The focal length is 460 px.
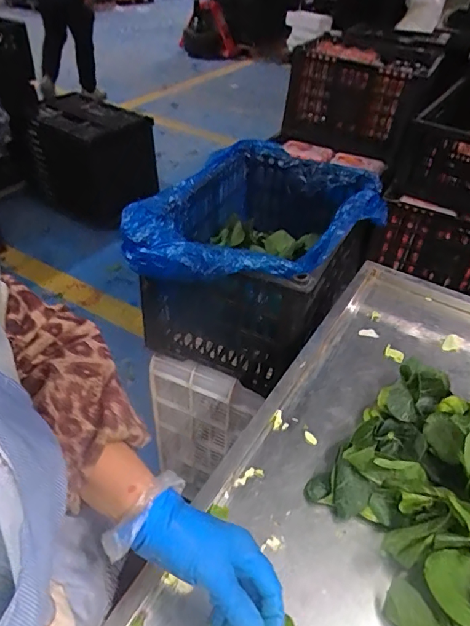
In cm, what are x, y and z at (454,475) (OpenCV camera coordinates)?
(25.7, 19.0, 54.1)

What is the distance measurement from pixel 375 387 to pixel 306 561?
0.812ft

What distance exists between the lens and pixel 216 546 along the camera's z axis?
33.2cm

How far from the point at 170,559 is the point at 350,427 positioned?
317 mm

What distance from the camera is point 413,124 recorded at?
1269 mm

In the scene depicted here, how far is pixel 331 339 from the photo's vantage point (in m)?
0.691

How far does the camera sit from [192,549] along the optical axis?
1.070 feet

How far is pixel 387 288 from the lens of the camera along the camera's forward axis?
792 mm

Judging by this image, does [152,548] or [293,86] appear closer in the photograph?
[152,548]

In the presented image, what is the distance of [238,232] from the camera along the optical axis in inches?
38.79

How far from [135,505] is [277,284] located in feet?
1.454

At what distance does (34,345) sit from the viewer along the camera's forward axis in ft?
1.221

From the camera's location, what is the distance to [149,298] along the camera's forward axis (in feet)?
2.902

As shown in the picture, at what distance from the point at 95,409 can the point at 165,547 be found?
0.117 m

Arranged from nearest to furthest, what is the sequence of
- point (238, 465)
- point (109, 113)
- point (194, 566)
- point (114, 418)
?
1. point (194, 566)
2. point (114, 418)
3. point (238, 465)
4. point (109, 113)

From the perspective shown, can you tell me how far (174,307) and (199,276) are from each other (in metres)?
0.198

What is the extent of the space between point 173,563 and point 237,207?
836 mm

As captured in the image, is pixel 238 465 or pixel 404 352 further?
pixel 404 352

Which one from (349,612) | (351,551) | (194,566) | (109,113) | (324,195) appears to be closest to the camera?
(194,566)

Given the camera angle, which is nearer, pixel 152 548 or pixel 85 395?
pixel 152 548

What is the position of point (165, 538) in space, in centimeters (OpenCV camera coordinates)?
(-4.9, 16.0, 32.7)

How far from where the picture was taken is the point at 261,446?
1.795 feet

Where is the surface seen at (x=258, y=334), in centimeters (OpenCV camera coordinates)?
(4.3, 3.8, 83.4)
